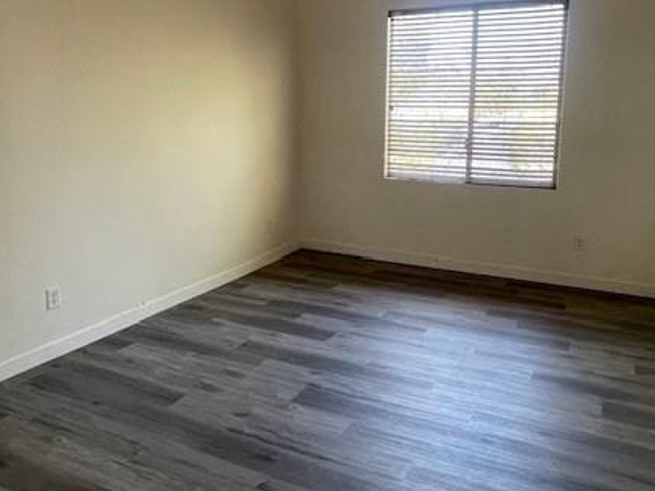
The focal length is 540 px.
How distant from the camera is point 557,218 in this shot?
14.5 feet

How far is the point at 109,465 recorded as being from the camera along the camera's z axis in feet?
7.79

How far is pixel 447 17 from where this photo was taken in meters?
4.47

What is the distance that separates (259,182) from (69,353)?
2.17 metres

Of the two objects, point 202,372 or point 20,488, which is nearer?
point 20,488

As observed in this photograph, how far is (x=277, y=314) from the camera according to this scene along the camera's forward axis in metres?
3.98

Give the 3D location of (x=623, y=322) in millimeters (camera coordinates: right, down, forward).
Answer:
(2067, 529, 3786)

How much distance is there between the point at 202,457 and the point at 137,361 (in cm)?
108

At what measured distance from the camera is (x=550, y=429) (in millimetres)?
2586

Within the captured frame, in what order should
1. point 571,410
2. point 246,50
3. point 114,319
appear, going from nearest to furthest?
point 571,410 < point 114,319 < point 246,50

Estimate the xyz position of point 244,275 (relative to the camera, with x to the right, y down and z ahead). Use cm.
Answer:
(-73, 26, 484)

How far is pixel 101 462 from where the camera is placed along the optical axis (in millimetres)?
2396

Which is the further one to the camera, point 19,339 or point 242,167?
point 242,167

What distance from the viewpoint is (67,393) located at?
2943 mm

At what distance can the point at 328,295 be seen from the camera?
4.36 meters

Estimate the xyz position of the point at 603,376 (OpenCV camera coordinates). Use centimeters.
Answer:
(154, 73, 306)

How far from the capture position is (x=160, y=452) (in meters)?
2.45

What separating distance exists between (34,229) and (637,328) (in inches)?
152

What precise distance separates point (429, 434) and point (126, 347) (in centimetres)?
196

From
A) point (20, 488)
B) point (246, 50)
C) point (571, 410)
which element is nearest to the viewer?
point (20, 488)

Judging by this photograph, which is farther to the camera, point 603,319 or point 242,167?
point 242,167

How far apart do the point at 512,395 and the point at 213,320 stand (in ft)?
6.68

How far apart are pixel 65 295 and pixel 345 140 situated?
2835 mm
